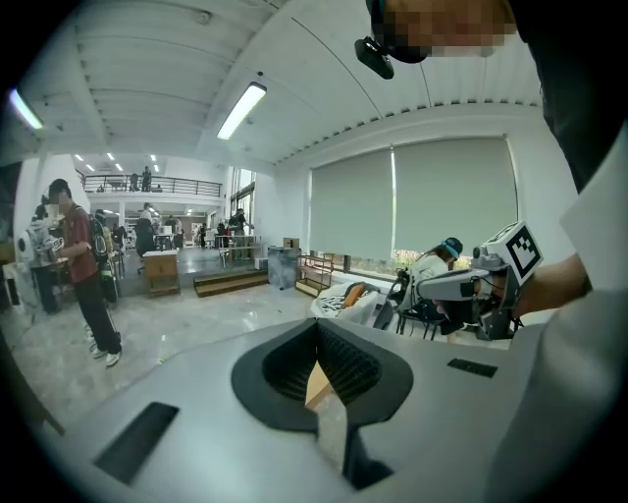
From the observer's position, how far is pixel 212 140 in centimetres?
216.0

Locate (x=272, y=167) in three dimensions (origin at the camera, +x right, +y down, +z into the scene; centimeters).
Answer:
(-114.8, -214.0, 357.1)

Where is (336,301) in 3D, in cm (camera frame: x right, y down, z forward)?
(28.1, 72.8, 194.8)

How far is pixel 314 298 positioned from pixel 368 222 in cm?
162.5

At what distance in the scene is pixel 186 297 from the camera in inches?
82.26

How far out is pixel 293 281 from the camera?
9.927 ft

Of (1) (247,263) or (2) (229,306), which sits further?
(1) (247,263)

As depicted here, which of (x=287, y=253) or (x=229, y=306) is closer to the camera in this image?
(x=229, y=306)

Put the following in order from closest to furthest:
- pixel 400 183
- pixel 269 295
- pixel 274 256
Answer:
pixel 400 183 < pixel 269 295 < pixel 274 256

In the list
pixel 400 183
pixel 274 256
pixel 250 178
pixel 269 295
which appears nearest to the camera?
pixel 400 183

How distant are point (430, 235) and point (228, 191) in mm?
6872

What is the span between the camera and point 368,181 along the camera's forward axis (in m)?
2.333

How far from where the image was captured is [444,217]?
5.412 feet

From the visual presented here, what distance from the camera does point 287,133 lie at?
2.267 metres

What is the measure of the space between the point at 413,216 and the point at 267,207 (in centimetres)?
359.4

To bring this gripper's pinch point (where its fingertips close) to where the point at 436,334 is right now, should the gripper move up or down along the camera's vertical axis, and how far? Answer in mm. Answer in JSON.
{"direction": "down", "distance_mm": 1031}

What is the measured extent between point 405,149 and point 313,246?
251.1 centimetres

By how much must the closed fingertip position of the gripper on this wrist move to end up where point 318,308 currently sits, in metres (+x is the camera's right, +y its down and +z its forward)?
(0.028, 0.710, 1.661)

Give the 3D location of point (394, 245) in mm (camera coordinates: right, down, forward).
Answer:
(1241, -45, 2153)

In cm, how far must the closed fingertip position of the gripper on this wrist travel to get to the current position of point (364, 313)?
172.6

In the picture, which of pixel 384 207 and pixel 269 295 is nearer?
pixel 384 207

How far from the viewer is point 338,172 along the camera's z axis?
2.700 meters

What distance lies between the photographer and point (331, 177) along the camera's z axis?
2.811 metres

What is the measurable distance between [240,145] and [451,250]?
3.797 metres

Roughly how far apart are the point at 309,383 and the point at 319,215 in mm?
2845

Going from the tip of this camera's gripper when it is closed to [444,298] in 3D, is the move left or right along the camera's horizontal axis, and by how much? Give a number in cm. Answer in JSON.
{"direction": "right", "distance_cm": 17.2}

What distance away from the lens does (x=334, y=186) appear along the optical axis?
9.148ft
